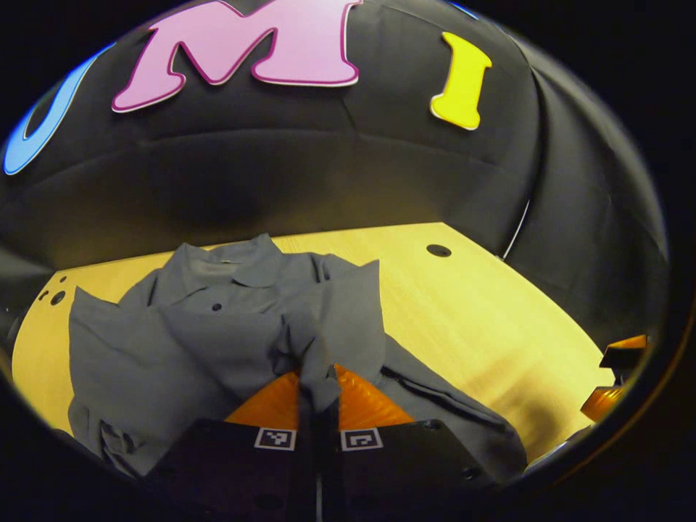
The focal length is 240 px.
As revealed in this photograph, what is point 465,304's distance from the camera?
0.318 metres

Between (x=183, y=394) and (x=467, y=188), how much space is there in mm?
693

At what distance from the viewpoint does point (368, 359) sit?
21.0cm

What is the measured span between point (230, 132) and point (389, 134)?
266 mm

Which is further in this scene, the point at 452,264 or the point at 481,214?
the point at 481,214

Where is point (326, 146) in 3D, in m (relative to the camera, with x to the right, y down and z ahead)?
(-0.030, -0.213, 0.338)

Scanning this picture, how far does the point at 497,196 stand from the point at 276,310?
701 mm

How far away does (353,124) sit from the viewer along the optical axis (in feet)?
1.049

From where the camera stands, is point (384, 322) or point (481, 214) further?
point (481, 214)

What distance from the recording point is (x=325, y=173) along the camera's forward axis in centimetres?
37.6

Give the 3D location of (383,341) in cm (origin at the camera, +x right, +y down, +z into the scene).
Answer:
(3.9, 9.5, 22.9)

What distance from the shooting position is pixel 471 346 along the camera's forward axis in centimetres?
24.7

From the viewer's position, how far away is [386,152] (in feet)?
1.256

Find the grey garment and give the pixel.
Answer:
[234, 326]

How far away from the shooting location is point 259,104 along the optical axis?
0.243 metres

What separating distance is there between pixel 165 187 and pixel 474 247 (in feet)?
2.091

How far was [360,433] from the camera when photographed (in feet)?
0.206

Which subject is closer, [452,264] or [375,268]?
[375,268]

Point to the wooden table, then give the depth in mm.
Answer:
(481, 319), 290 mm
